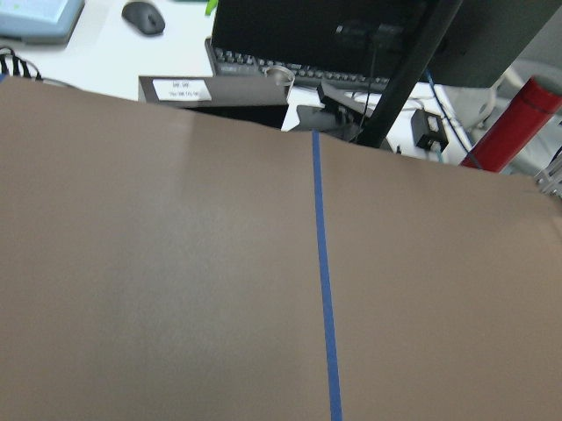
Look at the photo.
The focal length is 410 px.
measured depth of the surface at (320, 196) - 19.4 in
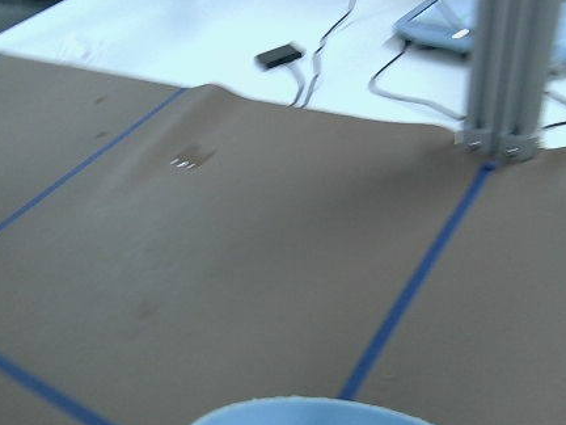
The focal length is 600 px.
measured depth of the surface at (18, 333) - 19.3 in
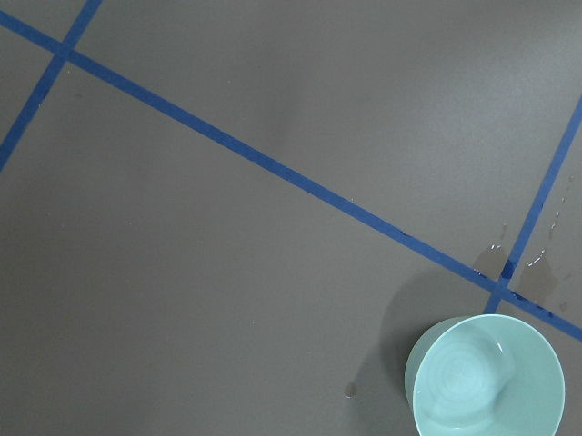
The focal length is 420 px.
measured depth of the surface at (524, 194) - 14.2 in
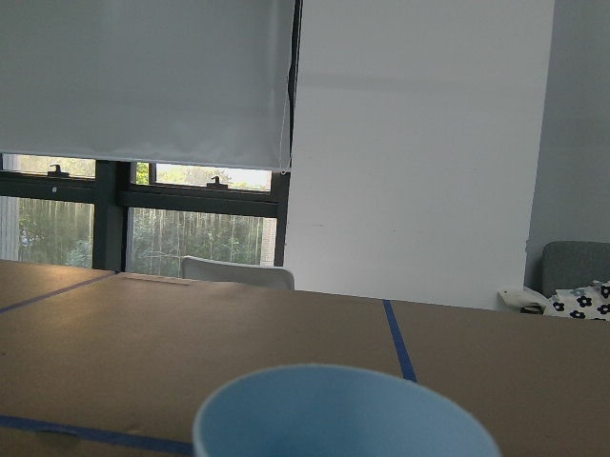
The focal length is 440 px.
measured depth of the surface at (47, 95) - 78.4 in
